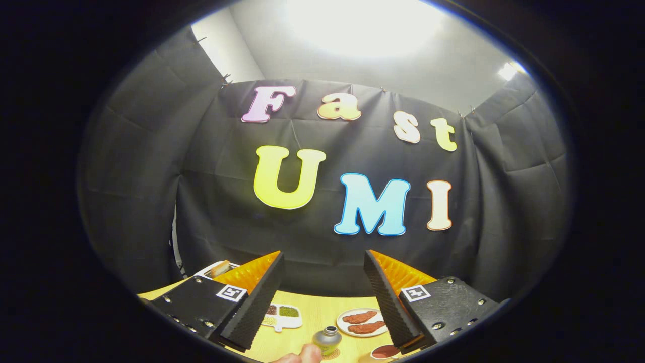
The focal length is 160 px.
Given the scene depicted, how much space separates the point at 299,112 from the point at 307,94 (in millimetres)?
174

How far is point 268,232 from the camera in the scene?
0.647 meters

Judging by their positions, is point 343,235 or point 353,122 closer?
point 343,235

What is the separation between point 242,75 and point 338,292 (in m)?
2.102

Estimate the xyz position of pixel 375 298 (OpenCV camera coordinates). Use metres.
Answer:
(0.221, 0.593, 0.580)

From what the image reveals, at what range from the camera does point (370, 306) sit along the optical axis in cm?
50.5

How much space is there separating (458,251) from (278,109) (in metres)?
1.395

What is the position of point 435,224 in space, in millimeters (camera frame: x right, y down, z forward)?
(549, 215, 698)

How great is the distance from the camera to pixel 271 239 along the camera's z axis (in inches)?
25.26

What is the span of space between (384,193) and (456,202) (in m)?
0.501

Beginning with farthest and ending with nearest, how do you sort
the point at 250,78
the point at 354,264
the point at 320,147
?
1. the point at 250,78
2. the point at 320,147
3. the point at 354,264

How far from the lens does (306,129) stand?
751 millimetres

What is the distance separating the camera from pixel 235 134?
739 millimetres

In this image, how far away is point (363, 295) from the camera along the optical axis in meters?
0.602

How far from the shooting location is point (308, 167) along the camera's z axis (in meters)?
0.701

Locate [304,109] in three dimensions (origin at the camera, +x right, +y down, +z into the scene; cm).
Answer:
(-12.6, -47.8, 78.3)

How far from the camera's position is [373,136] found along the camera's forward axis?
75.7cm

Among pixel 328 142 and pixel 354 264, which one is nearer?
pixel 354 264

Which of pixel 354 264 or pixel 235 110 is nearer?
pixel 354 264

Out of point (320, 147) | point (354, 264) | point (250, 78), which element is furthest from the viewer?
point (250, 78)

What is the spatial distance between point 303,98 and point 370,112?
391mm

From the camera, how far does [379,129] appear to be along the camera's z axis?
771 millimetres

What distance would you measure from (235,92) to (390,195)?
121.2 cm
